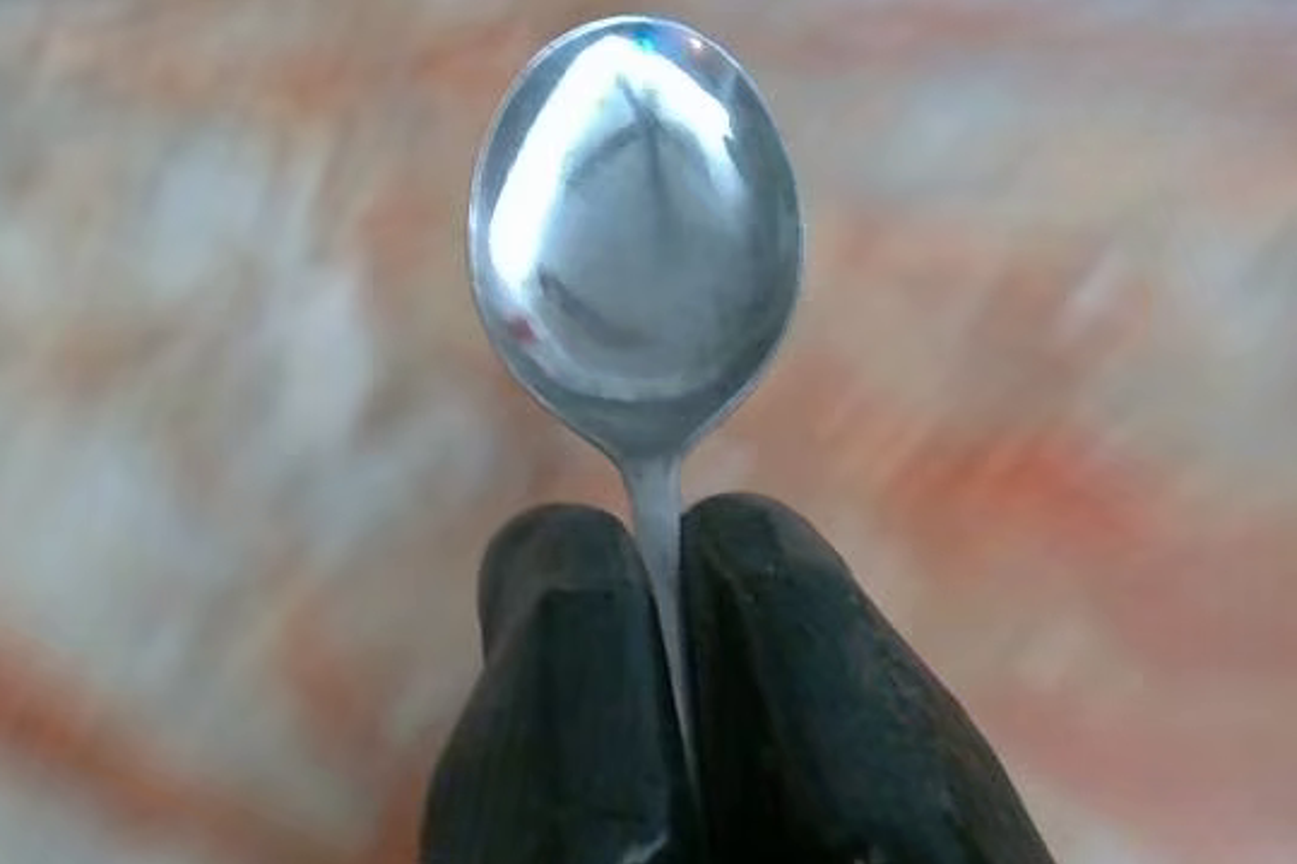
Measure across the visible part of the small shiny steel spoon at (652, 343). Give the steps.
Real size: about 3.6 cm
Edge pixels: (473, 289), (756, 375)
Size in the image = sqrt((756 - 473)^2 + (375 - 289)^2) = 296 px
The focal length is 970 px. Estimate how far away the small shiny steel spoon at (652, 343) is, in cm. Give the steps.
Depth = focal length * real size / size in the image = 970 * 3.6 / 296 = 11.8 cm
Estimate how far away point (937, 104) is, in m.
0.281
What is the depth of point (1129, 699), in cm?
15.0
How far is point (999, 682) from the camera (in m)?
0.151
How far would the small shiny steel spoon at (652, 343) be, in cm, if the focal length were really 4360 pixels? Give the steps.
Depth = focal length * real size / size in the image = 4360 * 3.6 / 296 = 53.0 cm
